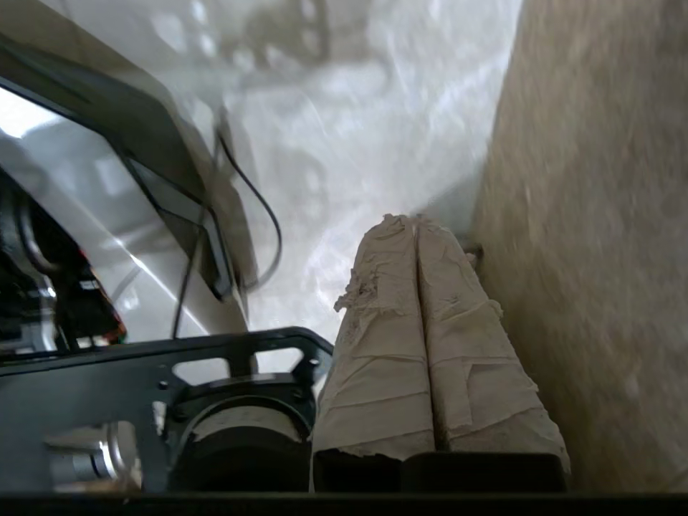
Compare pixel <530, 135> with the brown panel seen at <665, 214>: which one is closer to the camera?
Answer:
The brown panel seen at <665, 214>
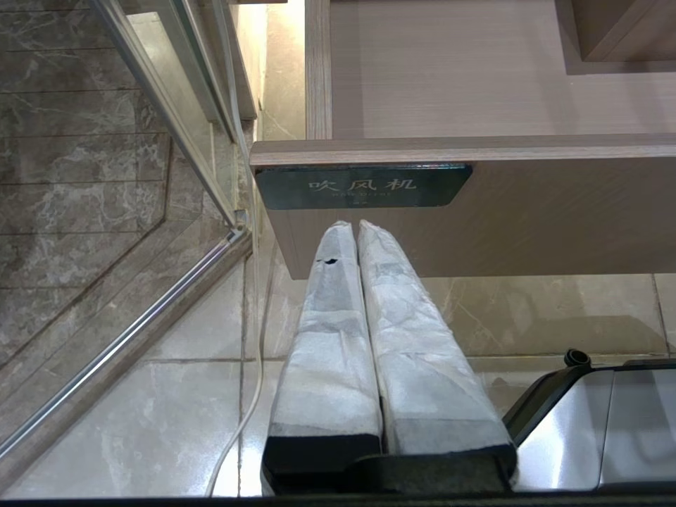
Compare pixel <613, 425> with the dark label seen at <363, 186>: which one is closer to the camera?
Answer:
The dark label seen at <363, 186>
